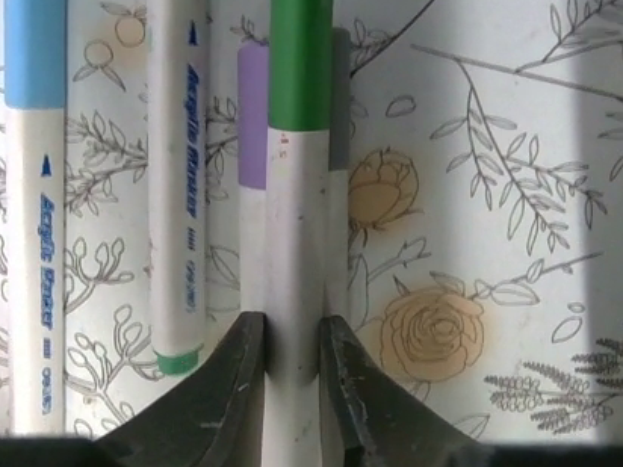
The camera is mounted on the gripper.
Operator: What's the z-distance of the purple-capped pen near <251, 121> from the camera? [inches]
Robot: 6 inches
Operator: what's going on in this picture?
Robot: a dark gripper is holding a white marker with a green end above other acrylic markers, on a white surface printed with flowers and leafy branches.
Operator: If you measured straight from the light-blue-capped pen near <35, 180> to the purple-capped pen near <251, 121> with a ruler, what would you get? [inches]
Robot: 2 inches
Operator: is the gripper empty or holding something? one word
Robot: holding
Operator: Camera distance of the spot at pixel <431, 200>? [inches]
Robot: 6 inches
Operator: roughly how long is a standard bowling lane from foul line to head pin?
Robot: about 18 metres (60 feet)
